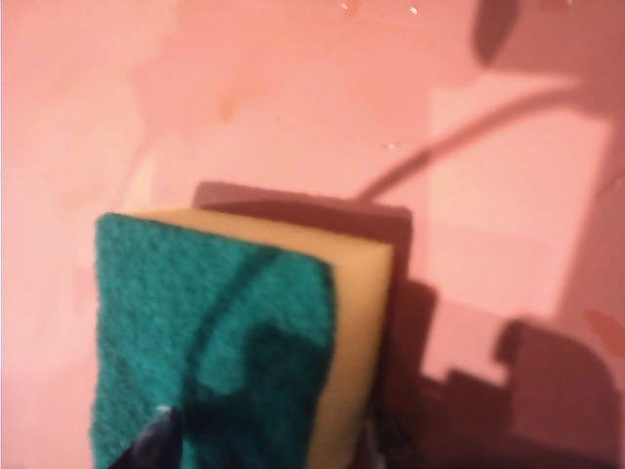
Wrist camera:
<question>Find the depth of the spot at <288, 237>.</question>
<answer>Approx. 93 millimeters.</answer>
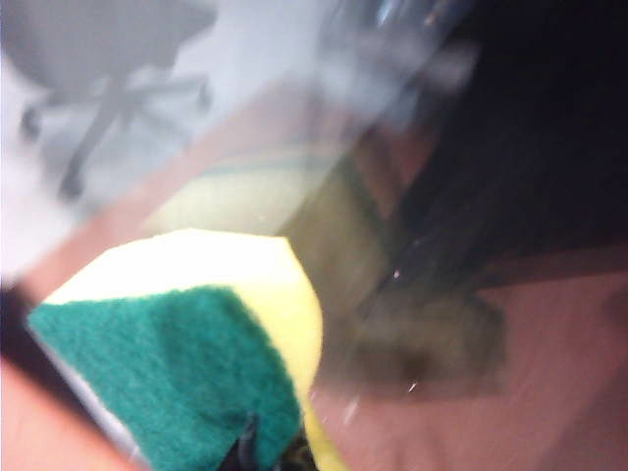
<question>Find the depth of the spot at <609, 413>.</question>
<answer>Approx. 421 millimeters.</answer>
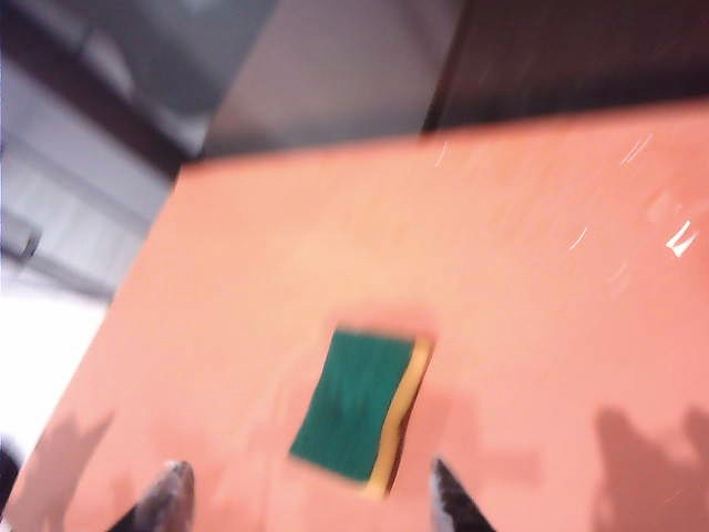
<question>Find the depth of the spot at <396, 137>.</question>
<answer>Approx. 512 millimeters.</answer>
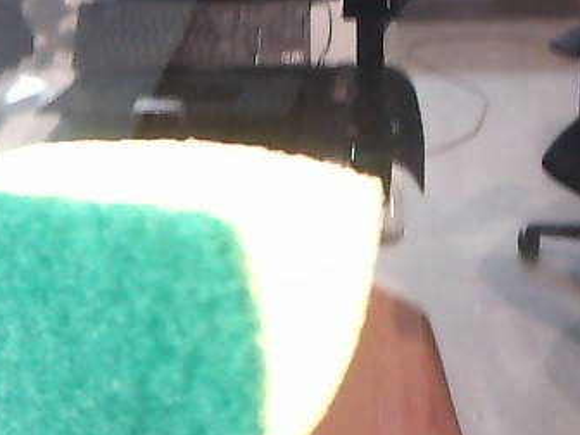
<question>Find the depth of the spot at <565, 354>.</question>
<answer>Approx. 1863 millimeters.</answer>
